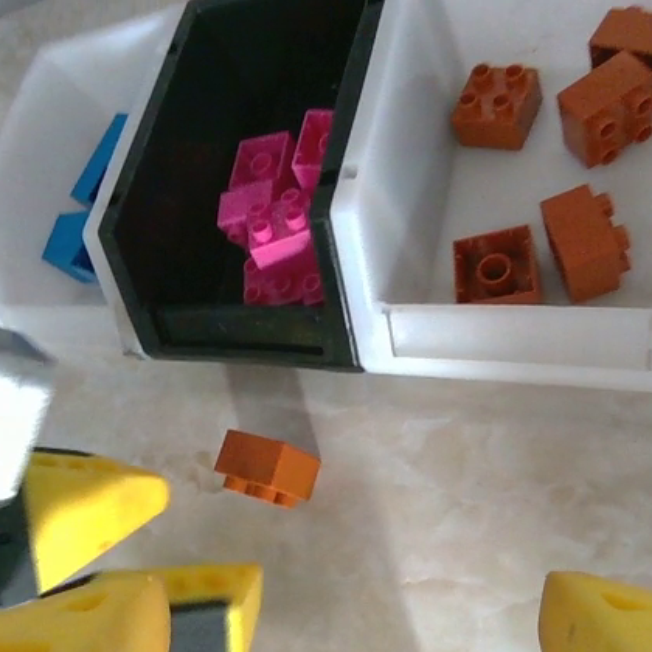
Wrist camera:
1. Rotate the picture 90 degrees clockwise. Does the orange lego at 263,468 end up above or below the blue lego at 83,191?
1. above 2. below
2.
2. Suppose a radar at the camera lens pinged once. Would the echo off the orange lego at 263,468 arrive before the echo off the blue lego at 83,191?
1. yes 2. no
1.
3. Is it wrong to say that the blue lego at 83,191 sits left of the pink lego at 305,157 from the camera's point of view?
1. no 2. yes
1.
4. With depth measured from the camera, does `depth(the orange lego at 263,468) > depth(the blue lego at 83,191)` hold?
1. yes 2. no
2.
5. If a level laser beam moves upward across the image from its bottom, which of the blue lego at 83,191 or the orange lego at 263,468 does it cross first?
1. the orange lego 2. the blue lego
1.
